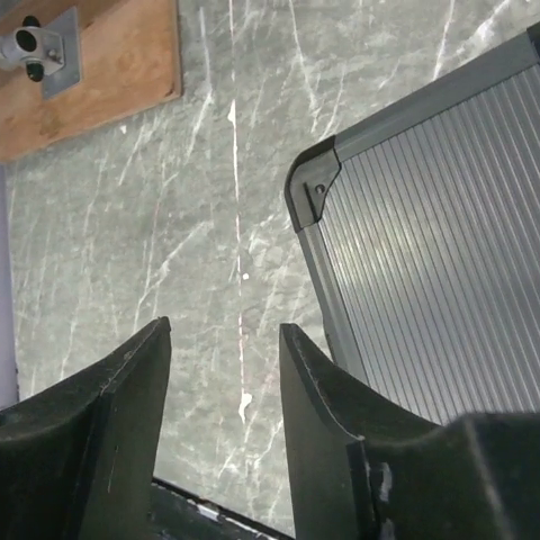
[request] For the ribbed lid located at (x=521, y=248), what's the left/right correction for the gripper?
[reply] Around 5.8 inches right.
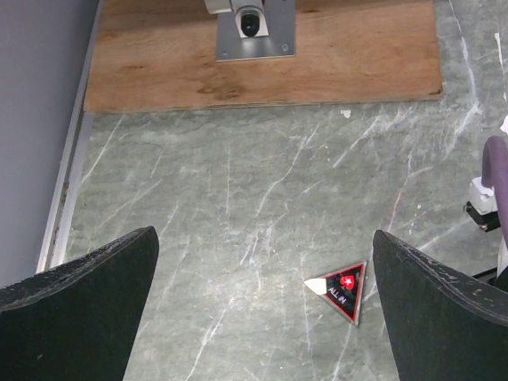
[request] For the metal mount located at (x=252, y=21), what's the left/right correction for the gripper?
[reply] Around 1.1 inches left.
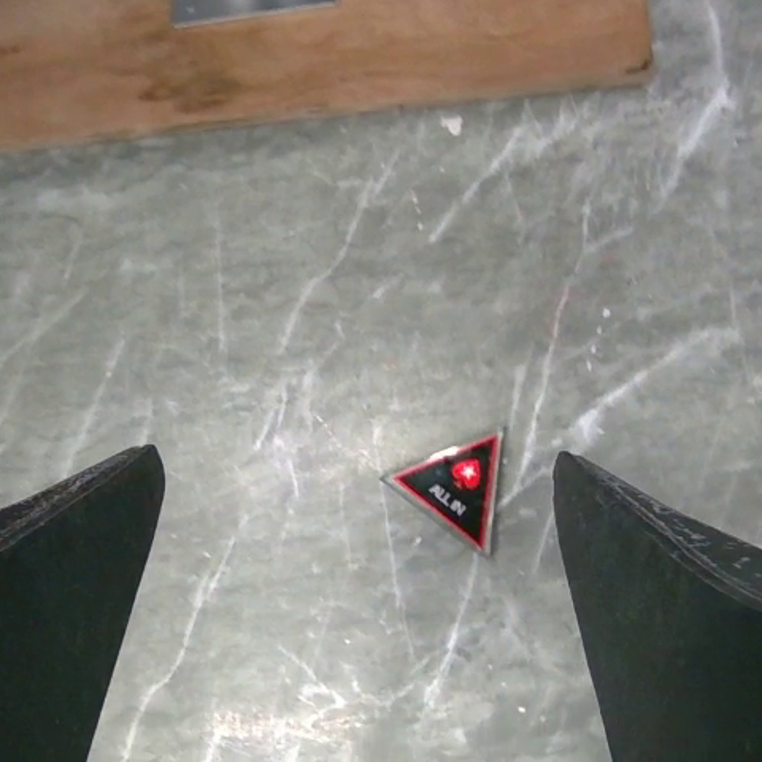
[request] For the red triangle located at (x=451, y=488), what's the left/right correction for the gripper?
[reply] Around 1.6 inches right.
